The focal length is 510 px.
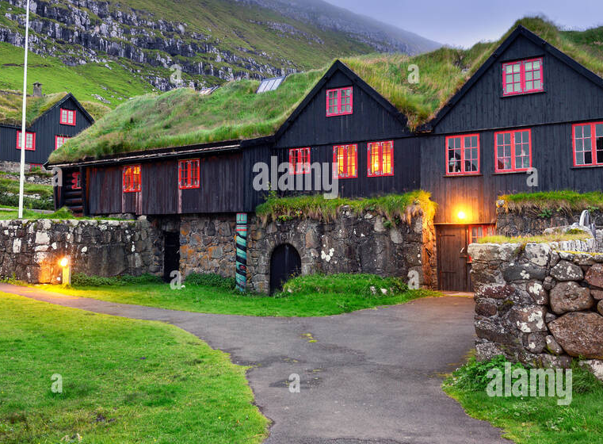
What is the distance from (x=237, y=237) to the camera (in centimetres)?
2666

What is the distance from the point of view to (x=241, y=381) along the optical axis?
9816 mm

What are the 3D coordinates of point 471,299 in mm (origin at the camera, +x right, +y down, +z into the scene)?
(6719, 3037, 20320)

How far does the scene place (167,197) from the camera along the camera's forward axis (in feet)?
93.5

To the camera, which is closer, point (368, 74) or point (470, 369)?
point (470, 369)

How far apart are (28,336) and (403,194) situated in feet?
54.4

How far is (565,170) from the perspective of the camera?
21903 millimetres

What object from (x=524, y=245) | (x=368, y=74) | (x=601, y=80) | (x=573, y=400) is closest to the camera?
(x=573, y=400)

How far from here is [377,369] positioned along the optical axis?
419 inches

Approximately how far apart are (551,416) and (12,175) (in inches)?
2267

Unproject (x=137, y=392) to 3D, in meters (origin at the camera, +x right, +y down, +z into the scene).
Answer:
(-2.94, 3.03, 9.15)

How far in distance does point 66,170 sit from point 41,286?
525 inches

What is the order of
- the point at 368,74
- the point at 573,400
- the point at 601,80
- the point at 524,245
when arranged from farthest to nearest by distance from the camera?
the point at 368,74, the point at 601,80, the point at 524,245, the point at 573,400

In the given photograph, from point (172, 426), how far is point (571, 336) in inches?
249

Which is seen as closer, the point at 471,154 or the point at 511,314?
the point at 511,314

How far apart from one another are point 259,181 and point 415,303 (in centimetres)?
1094

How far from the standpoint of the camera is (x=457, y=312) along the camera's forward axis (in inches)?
672

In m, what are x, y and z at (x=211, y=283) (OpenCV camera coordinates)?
(-4.77, 3.25, 27.17)

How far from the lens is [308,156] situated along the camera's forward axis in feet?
89.4

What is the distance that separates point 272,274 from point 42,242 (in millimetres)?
10840

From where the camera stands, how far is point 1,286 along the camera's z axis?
21.3 m

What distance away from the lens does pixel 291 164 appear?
2750 cm

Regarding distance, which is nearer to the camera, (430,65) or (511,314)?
(511,314)
